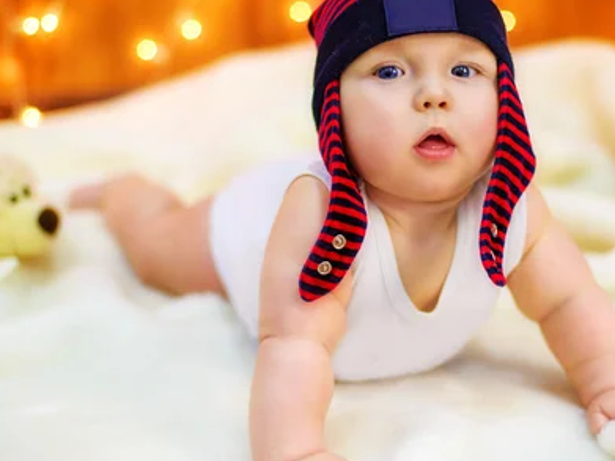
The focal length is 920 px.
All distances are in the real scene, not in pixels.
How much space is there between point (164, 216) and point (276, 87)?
0.69 m

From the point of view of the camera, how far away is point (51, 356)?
3.15ft

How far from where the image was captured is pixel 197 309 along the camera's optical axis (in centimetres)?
103

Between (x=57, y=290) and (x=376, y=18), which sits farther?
(x=57, y=290)

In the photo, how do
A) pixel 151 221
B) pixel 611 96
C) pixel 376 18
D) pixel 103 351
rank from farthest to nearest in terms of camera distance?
pixel 611 96 → pixel 151 221 → pixel 103 351 → pixel 376 18

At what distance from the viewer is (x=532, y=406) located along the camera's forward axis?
0.82 m

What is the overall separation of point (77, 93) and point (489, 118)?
1.50m

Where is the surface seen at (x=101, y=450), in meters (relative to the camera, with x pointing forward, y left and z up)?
(0.78, 0.17, -0.18)

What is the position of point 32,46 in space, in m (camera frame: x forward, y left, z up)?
(2.08, 0.60, 0.40)

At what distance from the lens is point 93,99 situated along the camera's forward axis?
6.93ft

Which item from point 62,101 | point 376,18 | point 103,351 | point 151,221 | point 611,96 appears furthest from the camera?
point 62,101

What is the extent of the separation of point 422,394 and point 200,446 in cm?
21

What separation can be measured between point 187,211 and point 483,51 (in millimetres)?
457

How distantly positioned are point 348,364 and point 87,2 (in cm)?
146

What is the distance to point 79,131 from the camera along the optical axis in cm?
160

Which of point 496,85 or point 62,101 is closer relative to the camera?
point 496,85

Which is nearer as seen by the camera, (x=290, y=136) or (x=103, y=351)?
(x=103, y=351)

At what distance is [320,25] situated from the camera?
0.85 metres

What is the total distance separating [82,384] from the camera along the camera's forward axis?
913 mm

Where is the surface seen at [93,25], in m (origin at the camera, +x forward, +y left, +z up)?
(2.10, 0.48, 0.46)

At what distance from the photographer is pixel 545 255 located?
850 mm

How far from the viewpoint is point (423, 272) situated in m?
0.84

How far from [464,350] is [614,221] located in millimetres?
301
